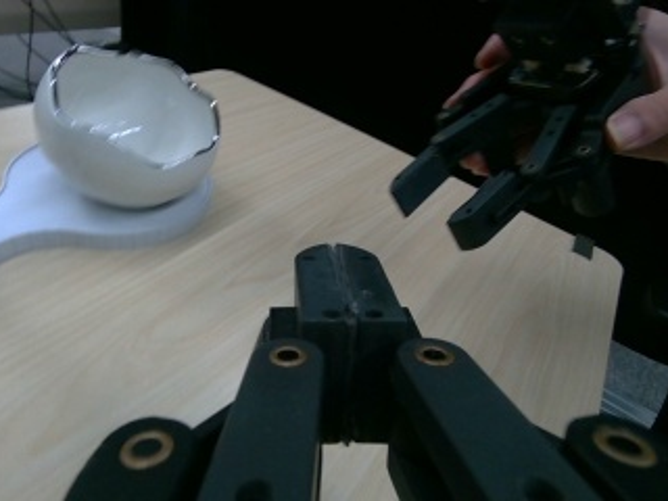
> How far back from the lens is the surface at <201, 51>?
1272 millimetres or so.
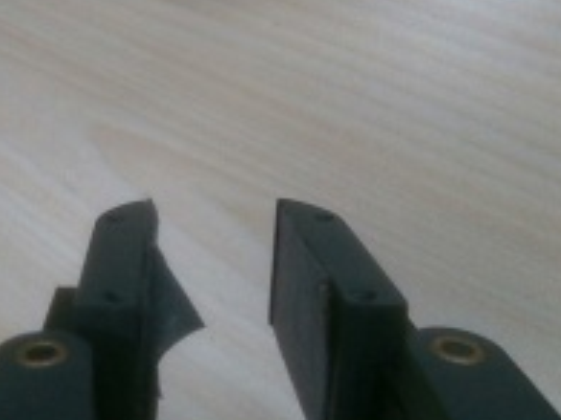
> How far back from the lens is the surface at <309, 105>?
193 millimetres or so.
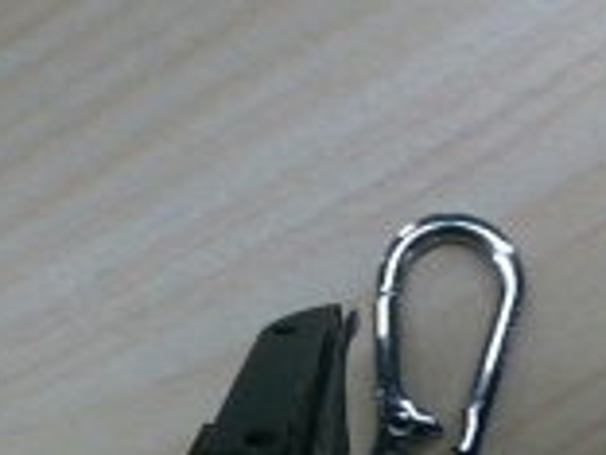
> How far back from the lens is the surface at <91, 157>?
143 millimetres or so.
